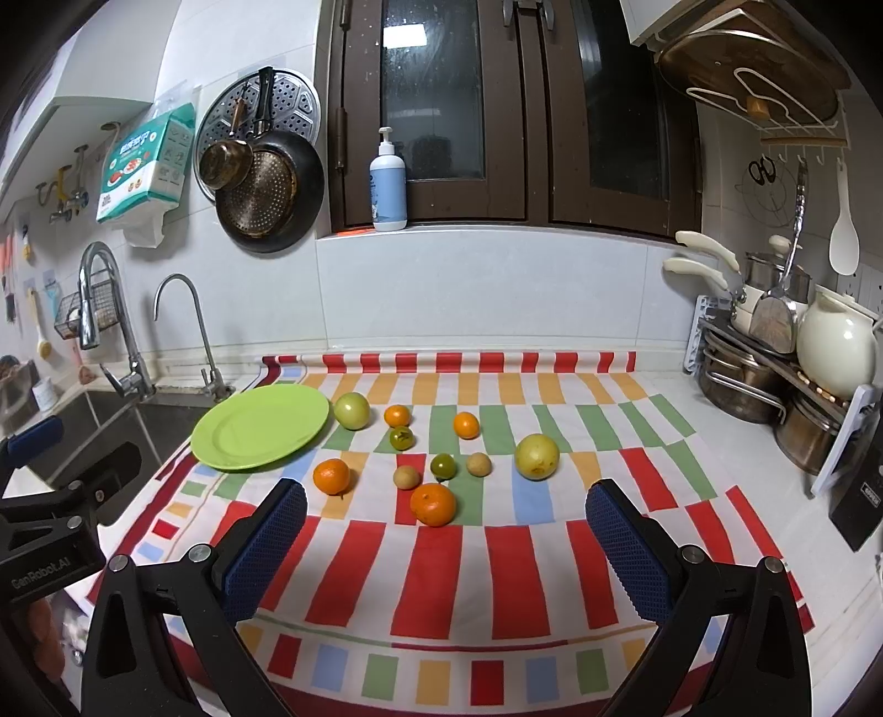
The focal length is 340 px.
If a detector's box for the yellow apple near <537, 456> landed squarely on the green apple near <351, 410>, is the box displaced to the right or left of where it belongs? Left
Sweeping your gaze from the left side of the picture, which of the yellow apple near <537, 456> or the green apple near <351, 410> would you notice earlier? The green apple
